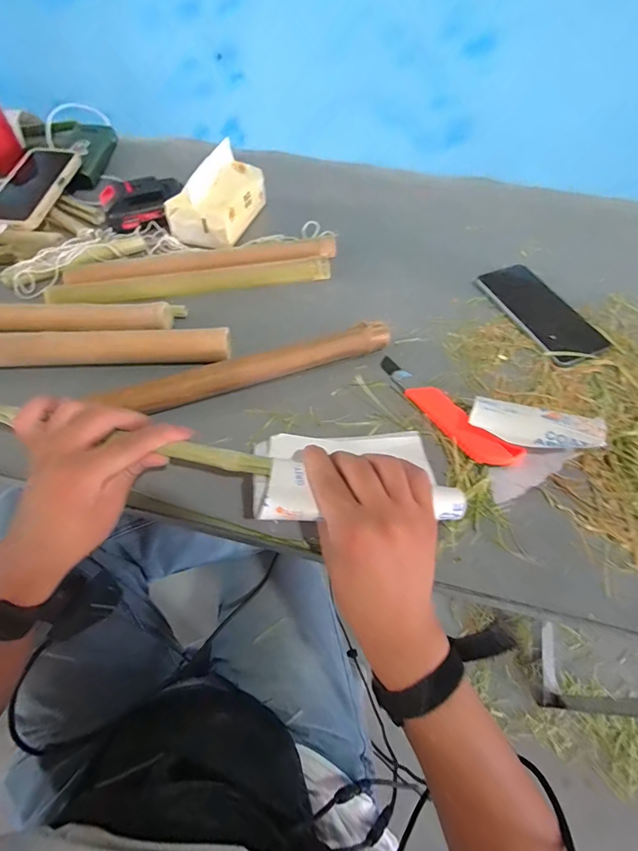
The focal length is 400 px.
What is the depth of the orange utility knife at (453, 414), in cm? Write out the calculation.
Edges: (380, 364), (520, 462)
Physical span across the line of sight ≈ 16.7 cm
Span in the image = √((520 − 380)² + (462 − 364)²) = 171 px
Distance from the camera = focal length × physical span / span in the image = 400 × 16.7 / 171 = 39.1 cm
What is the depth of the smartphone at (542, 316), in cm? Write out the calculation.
Edges: (494, 271), (588, 358)
Physical span across the line of sight ≈ 15.3 cm
Span in the image = √((588 − 494)² + (358 − 271)²) = 128 px
Distance from the camera = focal length × physical span / span in the image = 400 × 15.3 / 128 = 47.8 cm
